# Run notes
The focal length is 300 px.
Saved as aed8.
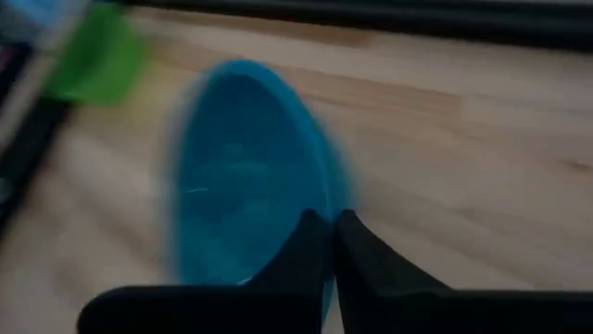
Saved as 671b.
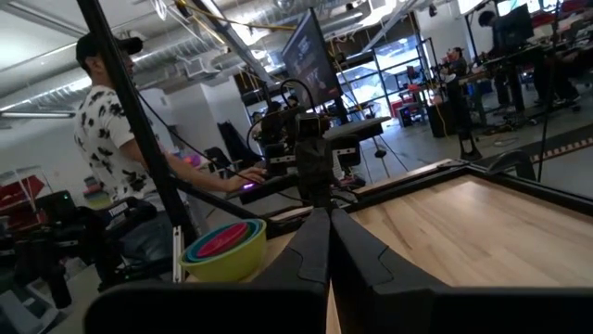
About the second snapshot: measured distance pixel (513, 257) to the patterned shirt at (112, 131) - 1184mm
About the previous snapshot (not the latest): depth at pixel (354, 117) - 220mm
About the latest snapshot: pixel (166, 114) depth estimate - 5279mm
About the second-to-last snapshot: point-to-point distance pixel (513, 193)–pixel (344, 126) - 111mm
